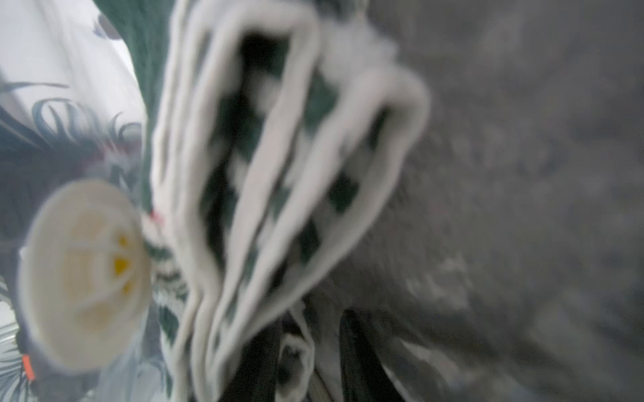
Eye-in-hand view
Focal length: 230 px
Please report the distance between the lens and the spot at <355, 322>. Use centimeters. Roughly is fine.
9 centimeters.
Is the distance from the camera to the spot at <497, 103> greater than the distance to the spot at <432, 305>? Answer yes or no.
No.
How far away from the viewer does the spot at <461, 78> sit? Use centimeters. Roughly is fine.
5 centimeters.
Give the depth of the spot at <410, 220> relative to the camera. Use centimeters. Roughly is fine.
6 centimeters.
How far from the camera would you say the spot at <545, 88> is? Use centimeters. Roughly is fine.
4 centimeters.
